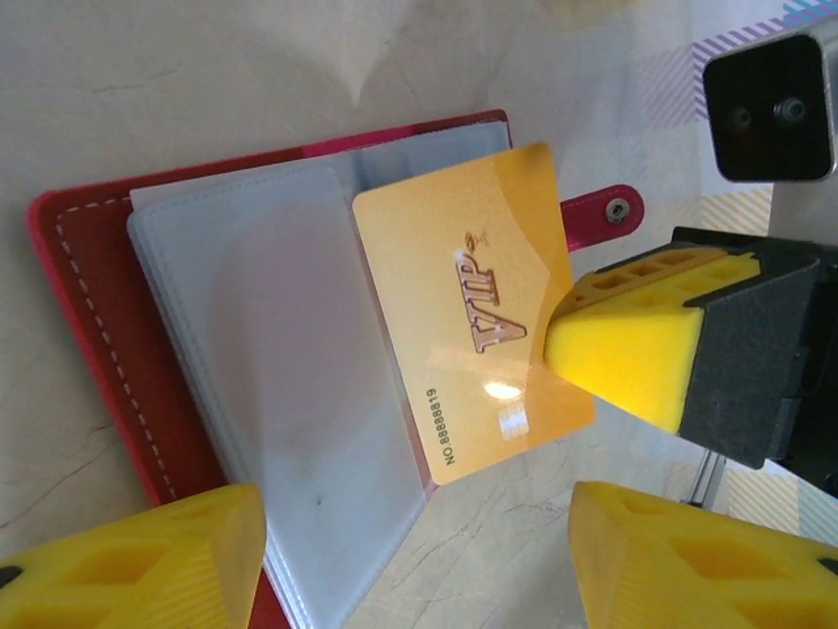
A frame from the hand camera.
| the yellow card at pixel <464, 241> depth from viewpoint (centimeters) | 13 |
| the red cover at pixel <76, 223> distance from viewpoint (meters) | 0.08 |
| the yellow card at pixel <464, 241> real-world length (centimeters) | 8 |
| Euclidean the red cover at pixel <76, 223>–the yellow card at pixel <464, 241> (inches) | 3 |
